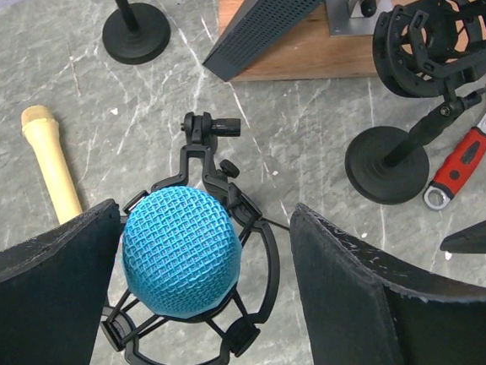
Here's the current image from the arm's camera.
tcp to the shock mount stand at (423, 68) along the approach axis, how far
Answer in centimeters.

17 cm

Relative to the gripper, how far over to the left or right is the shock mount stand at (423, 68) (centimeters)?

17 cm right

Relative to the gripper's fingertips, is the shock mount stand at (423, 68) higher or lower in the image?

higher

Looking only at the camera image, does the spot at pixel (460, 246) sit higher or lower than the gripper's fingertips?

lower

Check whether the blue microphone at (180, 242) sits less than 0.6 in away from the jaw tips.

no

